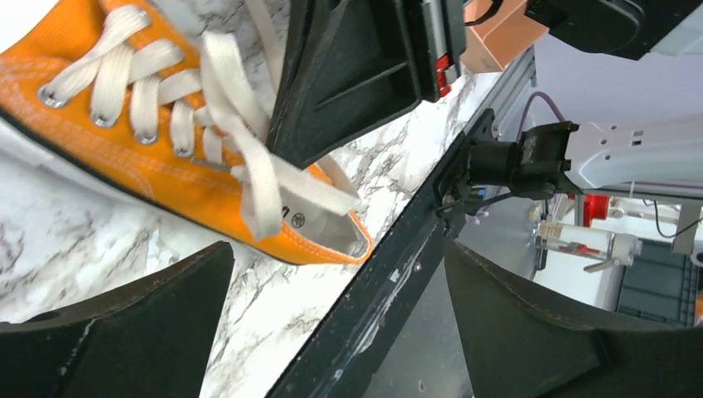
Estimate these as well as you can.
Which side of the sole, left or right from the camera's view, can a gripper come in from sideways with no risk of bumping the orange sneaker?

left

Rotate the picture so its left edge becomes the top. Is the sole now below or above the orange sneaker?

above

